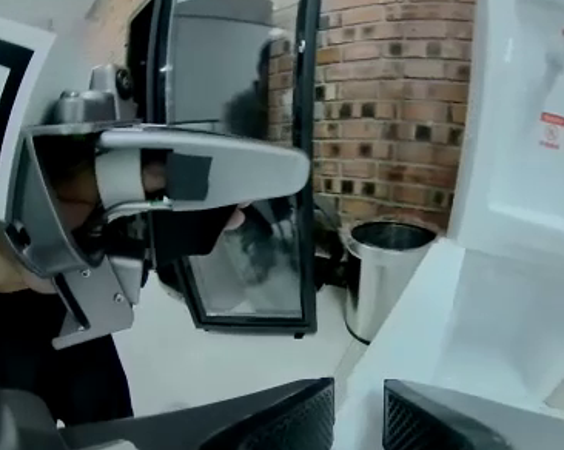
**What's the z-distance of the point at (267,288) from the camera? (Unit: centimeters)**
About 63.2 centimeters

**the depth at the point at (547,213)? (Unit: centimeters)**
About 16.7 centimeters

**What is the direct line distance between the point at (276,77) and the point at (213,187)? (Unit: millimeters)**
About 474 millimeters

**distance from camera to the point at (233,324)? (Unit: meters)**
About 0.667 meters

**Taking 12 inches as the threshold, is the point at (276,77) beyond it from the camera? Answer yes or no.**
Yes

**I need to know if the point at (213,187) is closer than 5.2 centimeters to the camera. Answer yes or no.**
No

